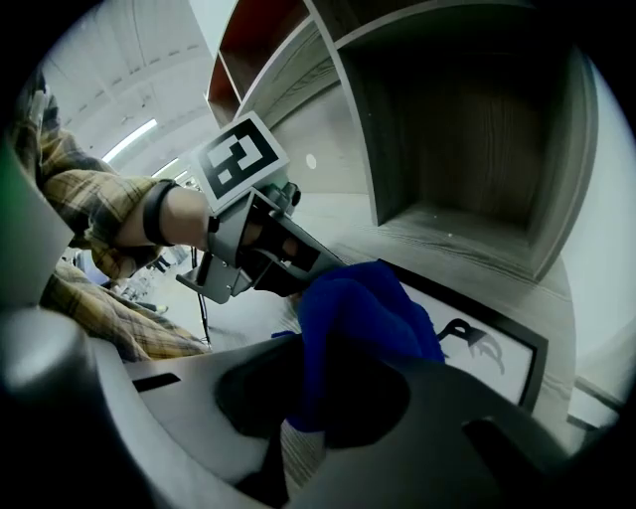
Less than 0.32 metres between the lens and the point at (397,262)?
yes
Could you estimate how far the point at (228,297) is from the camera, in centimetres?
The camera sees the point at (228,297) at a depth of 12 centimetres.
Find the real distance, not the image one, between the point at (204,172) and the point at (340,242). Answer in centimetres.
A string stretched from the point at (204,172) to the point at (340,242) would measure 21 centimetres.
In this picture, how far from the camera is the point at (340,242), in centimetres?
Seen from the camera, the point at (340,242) lies at a depth of 26 centimetres.
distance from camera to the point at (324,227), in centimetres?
The range from the camera to the point at (324,227) is 31 centimetres.
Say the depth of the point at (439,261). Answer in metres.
The depth of the point at (439,261) is 0.16 metres.
